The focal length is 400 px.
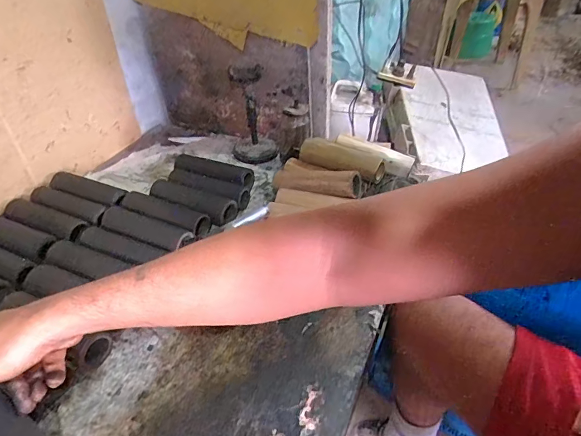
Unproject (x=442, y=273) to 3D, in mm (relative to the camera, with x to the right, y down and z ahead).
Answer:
(109, 40, 288)

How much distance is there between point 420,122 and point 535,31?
4.985 ft

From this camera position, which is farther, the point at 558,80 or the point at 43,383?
the point at 558,80

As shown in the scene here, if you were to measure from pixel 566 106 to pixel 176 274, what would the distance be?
5.516 ft

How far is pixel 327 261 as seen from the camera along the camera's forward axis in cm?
31.3

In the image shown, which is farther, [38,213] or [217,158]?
[217,158]

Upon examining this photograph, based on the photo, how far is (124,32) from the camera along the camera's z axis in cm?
95.6

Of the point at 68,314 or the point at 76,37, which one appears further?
the point at 76,37

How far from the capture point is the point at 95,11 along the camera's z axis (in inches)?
34.41

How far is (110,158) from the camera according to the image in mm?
985

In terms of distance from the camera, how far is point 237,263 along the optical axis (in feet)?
1.05

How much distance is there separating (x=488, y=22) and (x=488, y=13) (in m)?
0.06

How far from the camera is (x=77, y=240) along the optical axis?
70.2cm

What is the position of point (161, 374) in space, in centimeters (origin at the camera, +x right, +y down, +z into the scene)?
(-17.5, 21.3, 54.8)

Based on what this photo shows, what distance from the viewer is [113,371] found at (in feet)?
1.82

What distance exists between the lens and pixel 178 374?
1.788ft

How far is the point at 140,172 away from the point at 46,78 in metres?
0.26

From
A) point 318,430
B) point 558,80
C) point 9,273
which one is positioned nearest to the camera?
point 318,430

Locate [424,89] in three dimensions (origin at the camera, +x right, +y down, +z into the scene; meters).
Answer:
(0.429, -0.413, 1.297)

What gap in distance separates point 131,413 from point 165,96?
2.639 feet

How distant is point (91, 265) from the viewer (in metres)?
0.64

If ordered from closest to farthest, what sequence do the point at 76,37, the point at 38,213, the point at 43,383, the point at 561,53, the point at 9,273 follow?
1. the point at 43,383
2. the point at 9,273
3. the point at 38,213
4. the point at 76,37
5. the point at 561,53

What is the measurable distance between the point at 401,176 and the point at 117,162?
65.8cm
